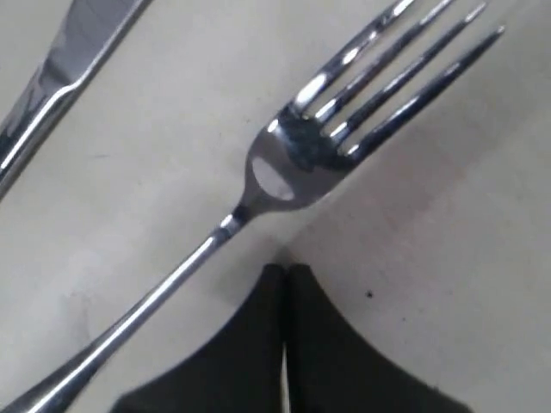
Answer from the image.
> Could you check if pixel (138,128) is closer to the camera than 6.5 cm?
No.
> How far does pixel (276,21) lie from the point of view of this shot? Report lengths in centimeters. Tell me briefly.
The camera sees pixel (276,21) at a depth of 11.0 cm.
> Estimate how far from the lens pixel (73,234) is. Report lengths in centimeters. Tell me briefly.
Looking through the camera, pixel (73,234) is about 12.9 cm away.
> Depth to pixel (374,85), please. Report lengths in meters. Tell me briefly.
Relative to the camera, pixel (374,85) sits at a depth of 0.110 m.
